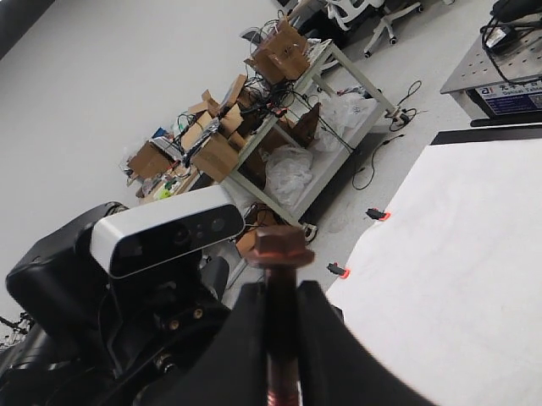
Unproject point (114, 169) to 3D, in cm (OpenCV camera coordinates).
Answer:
(-142.2, -13.6, 369.3)

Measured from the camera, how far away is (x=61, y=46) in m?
3.545

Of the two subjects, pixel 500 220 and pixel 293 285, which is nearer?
pixel 293 285

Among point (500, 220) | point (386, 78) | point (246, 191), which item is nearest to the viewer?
point (500, 220)

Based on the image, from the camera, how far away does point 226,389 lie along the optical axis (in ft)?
0.230

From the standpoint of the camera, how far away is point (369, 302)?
0.620 m

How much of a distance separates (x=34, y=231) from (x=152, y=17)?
211.6 centimetres

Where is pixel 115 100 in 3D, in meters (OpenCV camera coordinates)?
(-1.405, -0.742, 3.673)

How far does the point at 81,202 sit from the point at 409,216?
11.559 feet

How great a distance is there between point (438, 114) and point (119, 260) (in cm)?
236.6

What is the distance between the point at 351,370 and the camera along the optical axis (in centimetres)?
7.4

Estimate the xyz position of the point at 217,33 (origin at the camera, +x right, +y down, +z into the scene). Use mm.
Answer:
(-555, -1424, 3937)

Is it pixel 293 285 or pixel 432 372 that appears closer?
pixel 293 285

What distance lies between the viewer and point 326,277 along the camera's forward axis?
7.085ft

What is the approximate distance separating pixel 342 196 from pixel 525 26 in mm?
1905

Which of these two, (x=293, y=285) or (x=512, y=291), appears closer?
(x=293, y=285)

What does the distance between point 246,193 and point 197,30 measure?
78.98 inches

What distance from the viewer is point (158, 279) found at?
16.2 cm

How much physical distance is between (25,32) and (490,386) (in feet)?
13.419

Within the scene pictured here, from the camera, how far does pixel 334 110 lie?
2687 millimetres

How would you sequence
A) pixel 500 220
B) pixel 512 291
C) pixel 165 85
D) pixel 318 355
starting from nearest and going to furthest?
pixel 318 355 → pixel 512 291 → pixel 500 220 → pixel 165 85

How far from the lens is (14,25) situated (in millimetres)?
3449

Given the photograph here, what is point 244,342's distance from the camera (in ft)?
0.281
